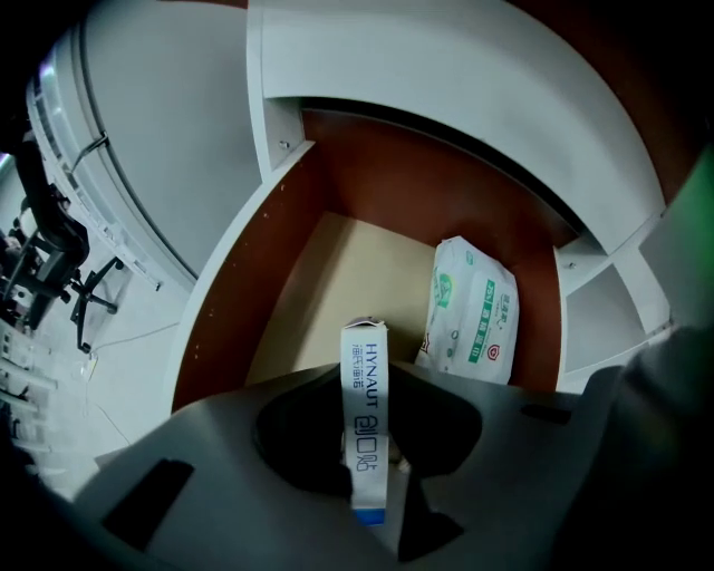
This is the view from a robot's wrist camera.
Query: Is the spot at (269,274) less than 6.3 centimetres from the camera?
[A] Yes [B] No
Result: B
Query: Is the desk drawer at pixel (318,279) less than 31 centimetres from the camera?
[A] Yes [B] No
Result: A
Query: Is the spot at (355,177) less than 7 centimetres from the camera?
[A] No [B] Yes
Result: A
